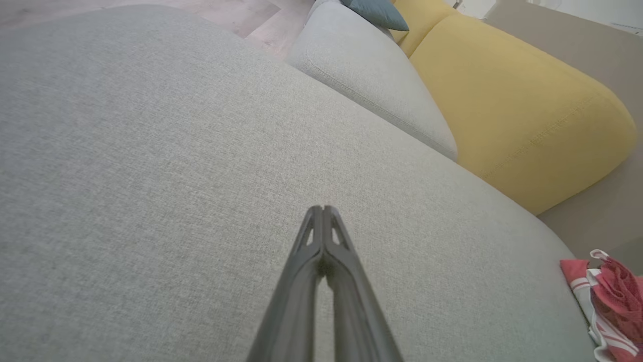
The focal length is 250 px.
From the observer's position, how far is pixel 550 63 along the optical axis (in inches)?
26.36

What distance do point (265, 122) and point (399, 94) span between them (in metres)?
0.55

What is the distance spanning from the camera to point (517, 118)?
656 millimetres

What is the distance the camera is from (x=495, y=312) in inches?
10.03

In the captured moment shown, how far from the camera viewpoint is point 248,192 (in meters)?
0.19

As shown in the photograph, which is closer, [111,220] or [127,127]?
[111,220]

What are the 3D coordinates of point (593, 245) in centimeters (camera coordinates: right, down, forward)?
(75.7, 14.8, 64.5)

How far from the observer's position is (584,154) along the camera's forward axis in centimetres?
59.9

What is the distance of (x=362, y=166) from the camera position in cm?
29.1

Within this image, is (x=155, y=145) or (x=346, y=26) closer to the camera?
(x=155, y=145)

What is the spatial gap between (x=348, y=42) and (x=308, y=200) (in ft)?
2.36

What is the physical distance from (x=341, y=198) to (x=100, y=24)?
312mm

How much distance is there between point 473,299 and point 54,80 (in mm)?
417

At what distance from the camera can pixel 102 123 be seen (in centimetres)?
17.0

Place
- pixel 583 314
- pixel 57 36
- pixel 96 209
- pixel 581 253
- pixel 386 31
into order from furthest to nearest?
pixel 386 31 → pixel 581 253 → pixel 583 314 → pixel 57 36 → pixel 96 209

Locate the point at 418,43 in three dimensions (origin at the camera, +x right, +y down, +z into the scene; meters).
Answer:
(0.592, -0.907, 1.474)

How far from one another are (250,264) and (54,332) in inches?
3.86

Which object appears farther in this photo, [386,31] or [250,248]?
[386,31]

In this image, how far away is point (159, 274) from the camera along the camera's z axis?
137mm

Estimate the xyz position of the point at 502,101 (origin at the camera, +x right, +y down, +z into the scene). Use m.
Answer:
(0.546, -0.272, 0.723)

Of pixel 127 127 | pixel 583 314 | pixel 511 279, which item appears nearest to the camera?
pixel 127 127

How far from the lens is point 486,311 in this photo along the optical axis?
0.816ft

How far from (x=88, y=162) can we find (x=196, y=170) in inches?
2.50
